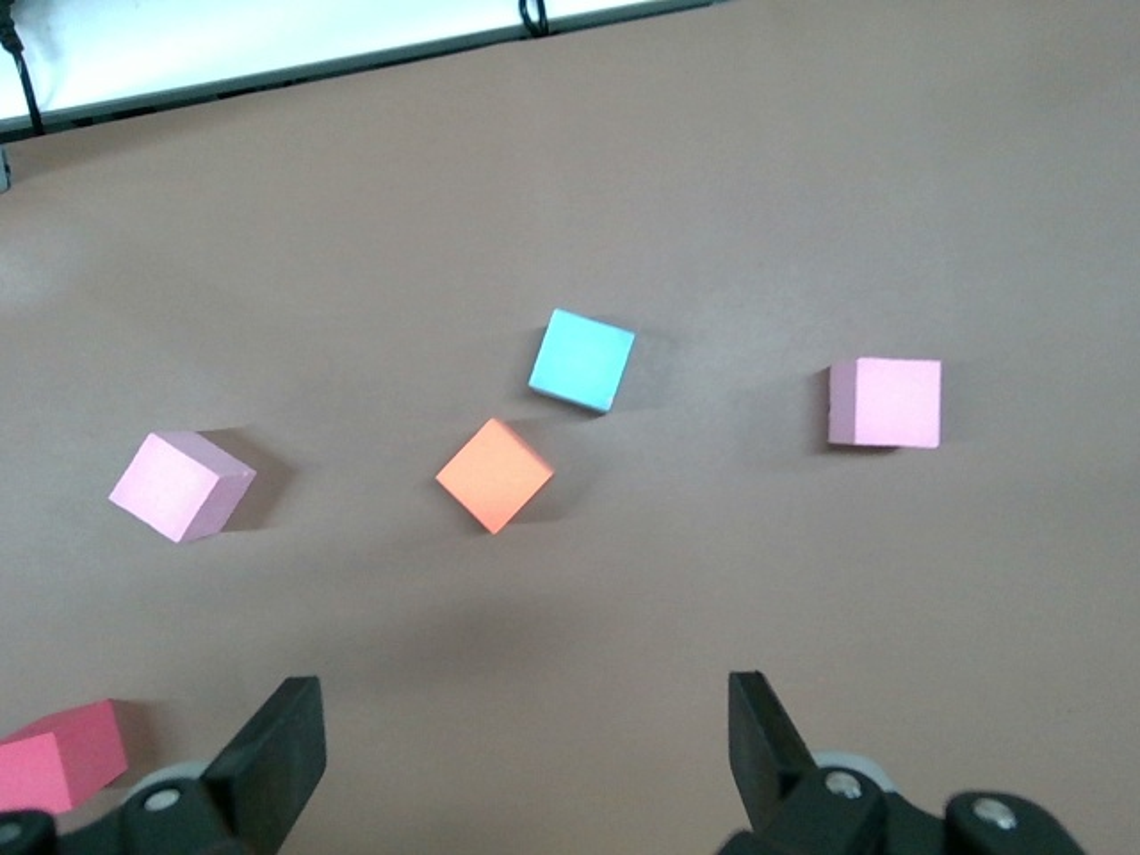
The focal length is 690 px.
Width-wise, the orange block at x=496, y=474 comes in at 6.2cm.
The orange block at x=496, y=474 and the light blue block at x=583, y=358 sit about 10.4cm from each other.
